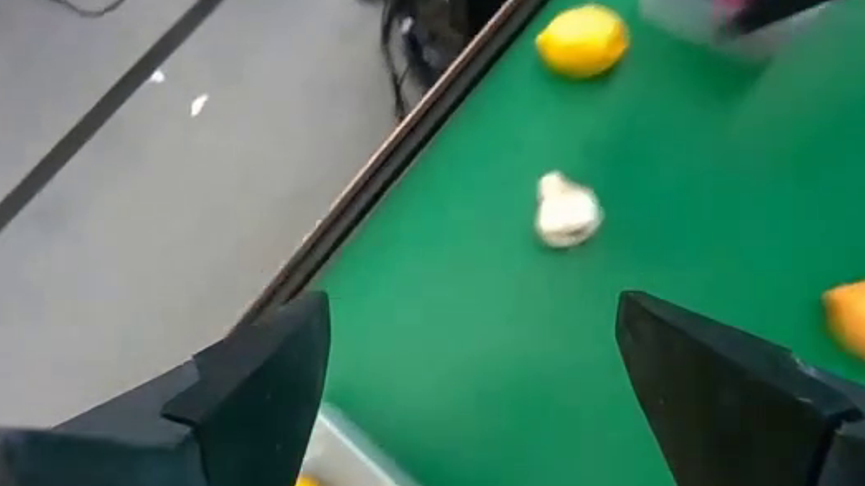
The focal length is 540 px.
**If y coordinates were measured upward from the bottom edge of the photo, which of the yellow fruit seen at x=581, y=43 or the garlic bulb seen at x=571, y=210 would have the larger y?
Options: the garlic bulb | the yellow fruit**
the yellow fruit

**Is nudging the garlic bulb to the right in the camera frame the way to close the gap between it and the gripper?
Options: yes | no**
no

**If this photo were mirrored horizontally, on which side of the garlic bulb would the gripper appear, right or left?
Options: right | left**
right

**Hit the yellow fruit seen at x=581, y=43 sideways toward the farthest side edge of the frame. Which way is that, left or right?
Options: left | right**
left

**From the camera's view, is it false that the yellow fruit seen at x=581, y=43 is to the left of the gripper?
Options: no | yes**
yes

